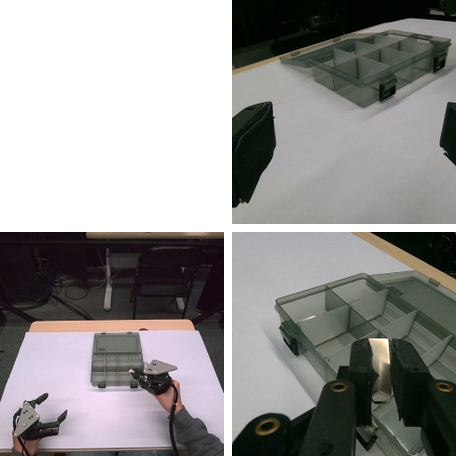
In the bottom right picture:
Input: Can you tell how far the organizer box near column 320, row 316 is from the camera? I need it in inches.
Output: ~8.2 in
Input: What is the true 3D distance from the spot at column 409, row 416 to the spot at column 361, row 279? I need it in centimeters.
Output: ~23.3 cm
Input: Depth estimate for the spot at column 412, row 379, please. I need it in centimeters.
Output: ~7.1 cm
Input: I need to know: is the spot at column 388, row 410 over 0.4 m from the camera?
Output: no
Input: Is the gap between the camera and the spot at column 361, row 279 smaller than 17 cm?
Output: no
